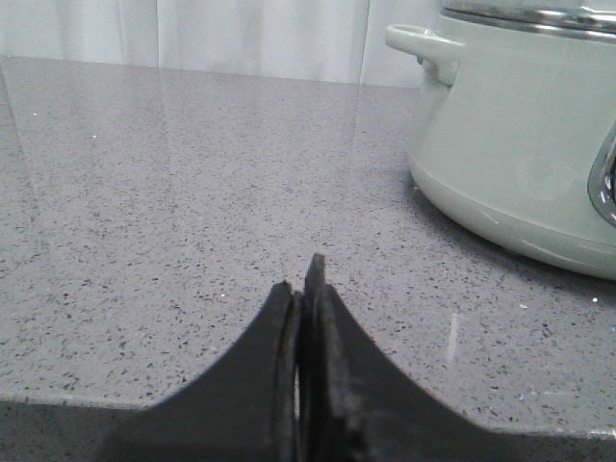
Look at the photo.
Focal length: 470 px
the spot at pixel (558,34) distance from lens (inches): 9.1
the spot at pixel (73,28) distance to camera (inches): 29.2
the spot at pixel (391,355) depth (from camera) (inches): 8.4
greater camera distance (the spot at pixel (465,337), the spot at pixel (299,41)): spot at pixel (299,41)
